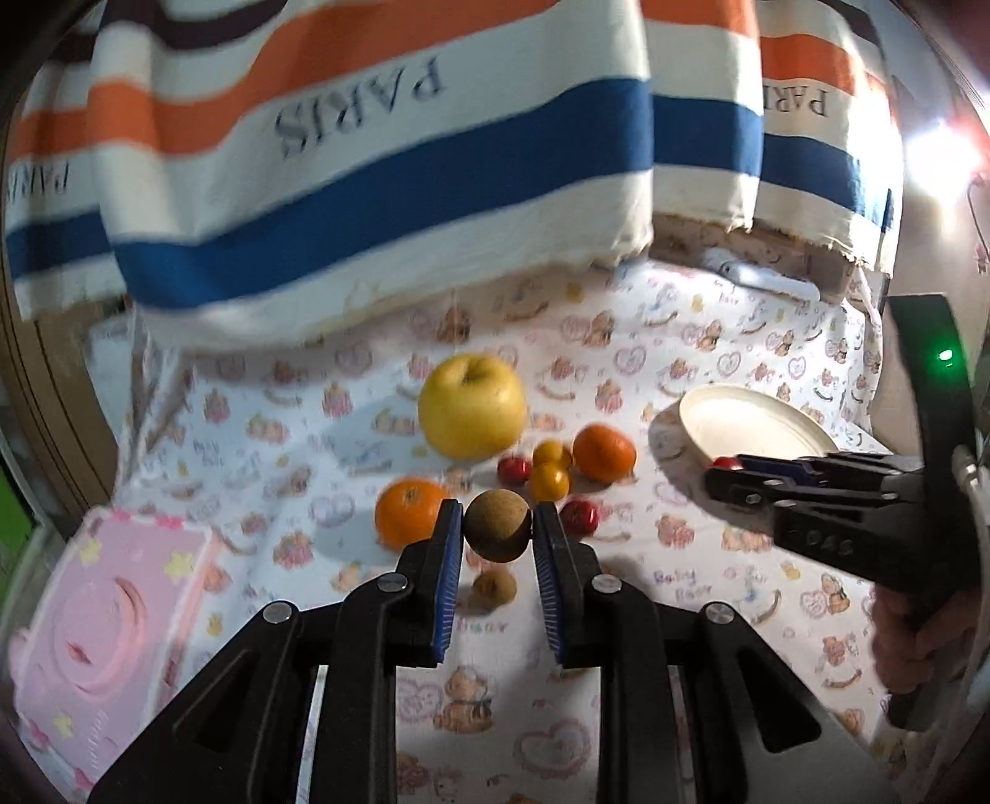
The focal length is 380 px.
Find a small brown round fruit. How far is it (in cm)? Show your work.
Pixel: (496, 517)
Edges: (497, 489), (497, 562)
Apparent size = 562 - 489 = 73 px
True size ≈ 2.3 cm
Depth = focal length · true size / apparent size = 380 · 2.3 / 73 = 12.0 cm
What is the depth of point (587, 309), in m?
0.32
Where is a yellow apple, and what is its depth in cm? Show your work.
Pixel: (472, 400)
Edges: (418, 406), (526, 406)
Apparent size = 526 - 418 = 108 px
True size ≈ 8.1 cm
Depth = focal length · true size / apparent size = 380 · 8.1 / 108 = 28.5 cm
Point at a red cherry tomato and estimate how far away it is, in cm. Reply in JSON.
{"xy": [513, 470], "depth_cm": 27.5}
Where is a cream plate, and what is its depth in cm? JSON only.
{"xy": [727, 420], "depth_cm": 34.7}
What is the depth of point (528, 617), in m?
0.19
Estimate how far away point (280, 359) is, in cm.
31.0
